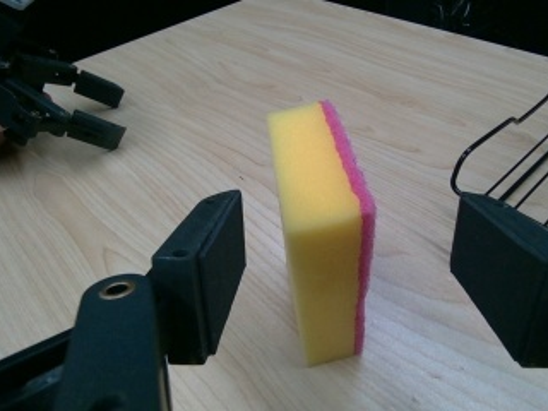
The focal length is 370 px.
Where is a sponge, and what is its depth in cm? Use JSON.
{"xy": [324, 196], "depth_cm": 12.1}
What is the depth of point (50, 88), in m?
0.413
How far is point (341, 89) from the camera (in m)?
0.383
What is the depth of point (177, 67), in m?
0.444
